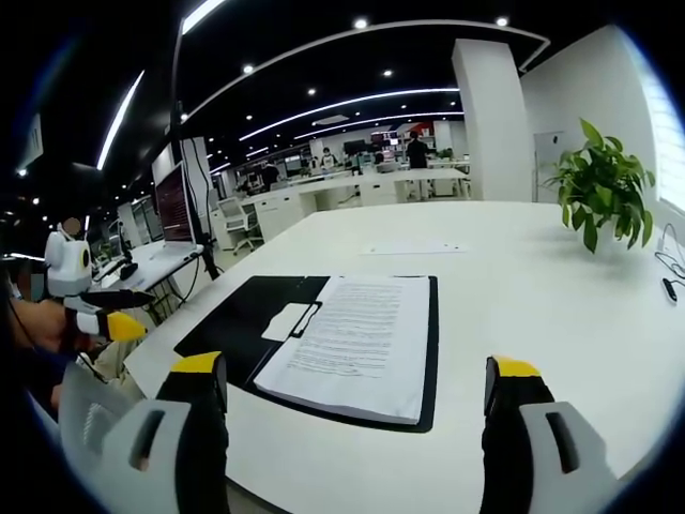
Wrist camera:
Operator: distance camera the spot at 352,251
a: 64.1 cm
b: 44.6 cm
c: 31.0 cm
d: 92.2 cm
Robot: a: 64.1 cm
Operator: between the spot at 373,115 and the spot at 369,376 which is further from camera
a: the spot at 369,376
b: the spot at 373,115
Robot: b: the spot at 373,115
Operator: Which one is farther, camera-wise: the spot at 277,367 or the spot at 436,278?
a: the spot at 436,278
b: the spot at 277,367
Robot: a: the spot at 436,278
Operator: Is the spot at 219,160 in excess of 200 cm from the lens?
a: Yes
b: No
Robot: a: Yes
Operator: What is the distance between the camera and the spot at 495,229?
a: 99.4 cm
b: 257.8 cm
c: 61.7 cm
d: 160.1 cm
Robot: c: 61.7 cm
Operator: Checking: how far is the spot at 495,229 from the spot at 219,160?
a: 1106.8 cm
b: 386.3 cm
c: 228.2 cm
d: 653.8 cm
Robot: d: 653.8 cm
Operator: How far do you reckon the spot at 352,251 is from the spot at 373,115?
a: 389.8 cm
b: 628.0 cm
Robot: b: 628.0 cm
